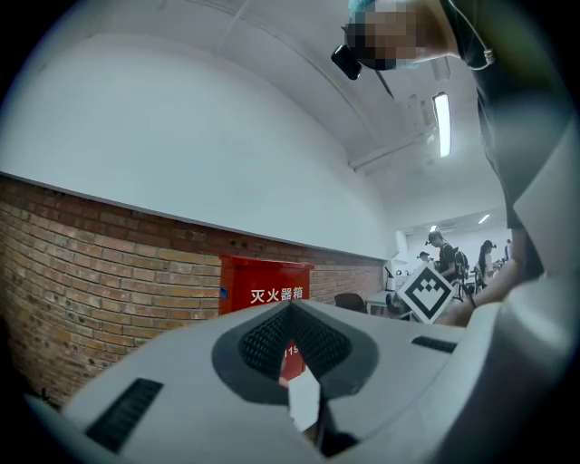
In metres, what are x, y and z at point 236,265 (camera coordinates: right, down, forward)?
(-0.155, 0.098, 0.388)

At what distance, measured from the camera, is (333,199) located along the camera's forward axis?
4.453 ft

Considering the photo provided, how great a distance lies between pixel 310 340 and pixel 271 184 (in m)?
0.888

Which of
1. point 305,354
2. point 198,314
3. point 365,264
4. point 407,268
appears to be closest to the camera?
point 305,354

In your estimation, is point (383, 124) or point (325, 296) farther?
point (383, 124)

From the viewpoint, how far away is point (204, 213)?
57.6 centimetres

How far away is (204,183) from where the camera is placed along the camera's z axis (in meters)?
0.589

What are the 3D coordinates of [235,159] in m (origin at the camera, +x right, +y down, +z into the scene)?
(-0.309, -0.435, 0.716)

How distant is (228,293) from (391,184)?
3663 mm

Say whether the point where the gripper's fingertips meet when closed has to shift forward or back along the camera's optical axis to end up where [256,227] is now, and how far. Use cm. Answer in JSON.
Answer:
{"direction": "forward", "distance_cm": 63.7}

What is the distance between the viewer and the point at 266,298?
43.1 centimetres

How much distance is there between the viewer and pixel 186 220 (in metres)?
0.557

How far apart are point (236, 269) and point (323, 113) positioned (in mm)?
2147

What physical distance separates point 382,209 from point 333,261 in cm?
261.6

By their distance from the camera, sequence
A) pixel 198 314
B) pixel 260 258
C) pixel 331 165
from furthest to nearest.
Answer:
pixel 331 165 > pixel 260 258 > pixel 198 314

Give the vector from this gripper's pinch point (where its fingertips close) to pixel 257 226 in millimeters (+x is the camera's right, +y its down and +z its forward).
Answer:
(-176, -95, 643)

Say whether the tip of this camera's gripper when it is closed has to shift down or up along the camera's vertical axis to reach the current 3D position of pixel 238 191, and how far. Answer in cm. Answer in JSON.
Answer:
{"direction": "up", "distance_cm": 28.4}

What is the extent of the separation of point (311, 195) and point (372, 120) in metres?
1.769

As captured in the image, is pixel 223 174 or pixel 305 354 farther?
pixel 223 174

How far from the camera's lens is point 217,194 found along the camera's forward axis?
24.79 inches

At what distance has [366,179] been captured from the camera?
245.3 centimetres

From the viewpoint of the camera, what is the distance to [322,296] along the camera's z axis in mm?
1228

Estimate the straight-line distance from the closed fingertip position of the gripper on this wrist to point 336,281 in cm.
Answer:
150.2

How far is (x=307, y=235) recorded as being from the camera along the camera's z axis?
101.3 cm

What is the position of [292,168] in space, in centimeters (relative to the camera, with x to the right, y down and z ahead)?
(3.8, -52.8, 103.1)

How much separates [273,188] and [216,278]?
2.161 feet

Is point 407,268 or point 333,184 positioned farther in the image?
point 407,268
